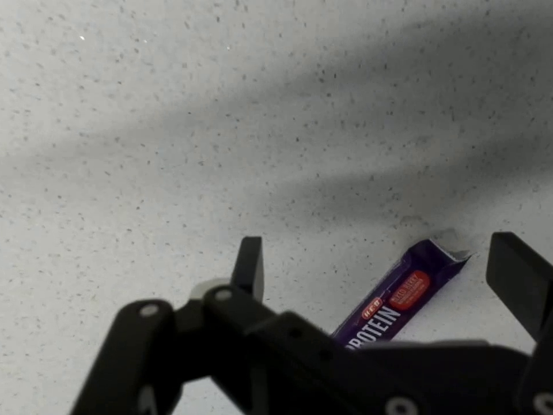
What depth does the camera see the candy bar at pixel (397, 295) at? Measure in centimeters. Number only. 31.0
Tell me the distance from the viewpoint to the spot at pixel (402, 35). Measure in centimeters. Number only. 23.7
Tell me how far into the scene the spot at pixel (430, 136) sits, measured from the camera. Measure in centimeters. Number only. 26.7
